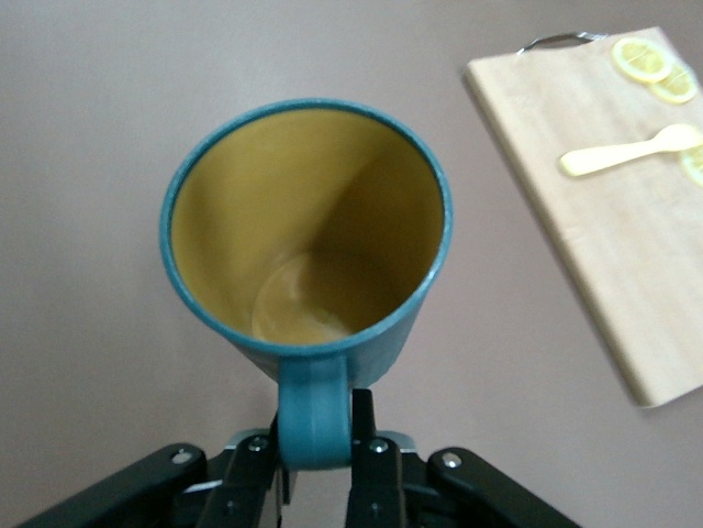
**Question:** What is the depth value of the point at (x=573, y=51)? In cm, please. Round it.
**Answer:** 42 cm.

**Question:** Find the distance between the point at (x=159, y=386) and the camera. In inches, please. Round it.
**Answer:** 11 in.

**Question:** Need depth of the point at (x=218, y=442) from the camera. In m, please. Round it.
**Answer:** 0.27 m.

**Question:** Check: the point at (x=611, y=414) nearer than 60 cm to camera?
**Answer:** Yes.

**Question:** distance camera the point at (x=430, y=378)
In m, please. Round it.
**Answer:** 0.30 m.

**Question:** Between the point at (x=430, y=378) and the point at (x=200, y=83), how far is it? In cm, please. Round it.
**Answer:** 31 cm.

